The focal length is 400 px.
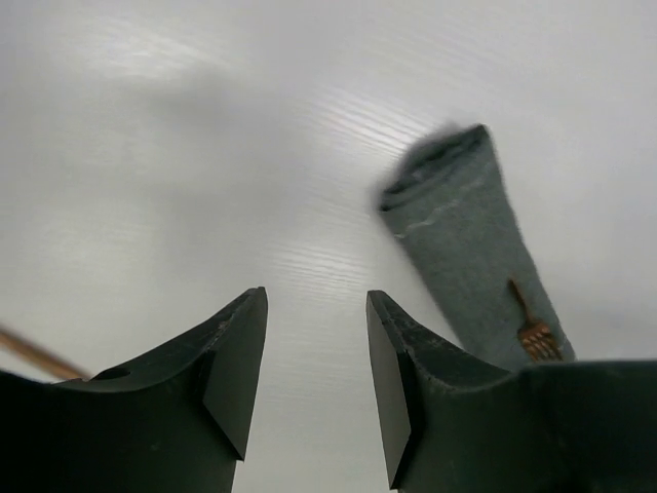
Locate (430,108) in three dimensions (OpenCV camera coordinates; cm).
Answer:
(6.7, -9.8, 27.2)

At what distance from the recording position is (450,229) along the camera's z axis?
281 mm

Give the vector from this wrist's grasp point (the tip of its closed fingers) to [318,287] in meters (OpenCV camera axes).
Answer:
(-0.003, 0.009, 0.144)

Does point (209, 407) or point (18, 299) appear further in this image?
point (18, 299)

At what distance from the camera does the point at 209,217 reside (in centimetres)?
25.4

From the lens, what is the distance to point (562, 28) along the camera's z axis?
0.918ft

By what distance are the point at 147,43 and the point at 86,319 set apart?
0.17 metres

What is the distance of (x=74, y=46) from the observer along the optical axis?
0.20 meters

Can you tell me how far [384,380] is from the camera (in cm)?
10.9

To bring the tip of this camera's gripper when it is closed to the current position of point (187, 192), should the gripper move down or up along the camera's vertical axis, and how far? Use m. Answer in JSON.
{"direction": "up", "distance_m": 0.053}

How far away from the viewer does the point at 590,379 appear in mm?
33

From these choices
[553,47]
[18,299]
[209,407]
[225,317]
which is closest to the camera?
[209,407]

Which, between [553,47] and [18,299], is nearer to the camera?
[18,299]

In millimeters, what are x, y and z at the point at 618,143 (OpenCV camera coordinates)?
(239, -91, 330)

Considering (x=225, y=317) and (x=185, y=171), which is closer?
(x=225, y=317)

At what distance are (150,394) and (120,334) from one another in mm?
237

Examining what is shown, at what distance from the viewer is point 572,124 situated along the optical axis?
0.31m

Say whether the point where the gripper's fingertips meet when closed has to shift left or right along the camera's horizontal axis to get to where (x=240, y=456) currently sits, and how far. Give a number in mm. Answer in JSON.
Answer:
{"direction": "left", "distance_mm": 20}

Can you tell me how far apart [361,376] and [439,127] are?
204mm

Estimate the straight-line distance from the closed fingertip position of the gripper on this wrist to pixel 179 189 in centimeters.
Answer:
13.8

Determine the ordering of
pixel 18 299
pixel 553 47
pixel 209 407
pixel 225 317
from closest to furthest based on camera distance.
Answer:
pixel 209 407, pixel 225 317, pixel 18 299, pixel 553 47

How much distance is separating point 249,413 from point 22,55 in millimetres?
209

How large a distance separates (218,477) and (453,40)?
275 mm

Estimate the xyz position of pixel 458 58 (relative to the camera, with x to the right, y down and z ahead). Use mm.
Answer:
(85, -129, 265)

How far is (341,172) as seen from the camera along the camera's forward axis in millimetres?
269

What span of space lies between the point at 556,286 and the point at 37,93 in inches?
16.12

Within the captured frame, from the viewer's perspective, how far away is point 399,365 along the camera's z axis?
3.31 inches
